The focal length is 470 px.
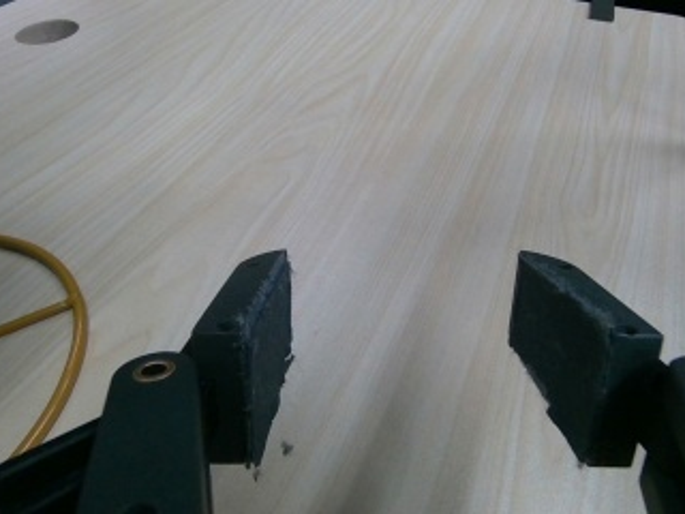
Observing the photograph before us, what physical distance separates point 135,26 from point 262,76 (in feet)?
0.48

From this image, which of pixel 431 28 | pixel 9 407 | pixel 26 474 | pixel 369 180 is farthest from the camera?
pixel 431 28

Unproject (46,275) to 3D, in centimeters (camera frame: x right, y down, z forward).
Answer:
(-13.9, 0.9, 22.4)

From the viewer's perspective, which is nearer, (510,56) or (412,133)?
(412,133)

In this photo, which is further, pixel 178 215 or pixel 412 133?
pixel 412 133

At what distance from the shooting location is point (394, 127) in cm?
29.9

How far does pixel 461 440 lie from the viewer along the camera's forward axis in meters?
0.17

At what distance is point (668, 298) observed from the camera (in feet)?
0.67

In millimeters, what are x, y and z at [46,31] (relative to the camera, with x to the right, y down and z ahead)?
(-250, -191, 401)

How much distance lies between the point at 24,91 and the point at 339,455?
1.109 feet

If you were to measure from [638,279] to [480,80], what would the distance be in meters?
0.19

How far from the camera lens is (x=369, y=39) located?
0.38 m

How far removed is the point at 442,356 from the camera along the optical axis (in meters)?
0.19

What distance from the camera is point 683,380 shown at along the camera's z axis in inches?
2.53

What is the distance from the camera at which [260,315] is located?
8.2 centimetres

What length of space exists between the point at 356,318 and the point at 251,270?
0.11 m

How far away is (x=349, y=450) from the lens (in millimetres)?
167

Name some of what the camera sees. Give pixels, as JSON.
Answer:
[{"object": "yellow ring", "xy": [26, 290]}]
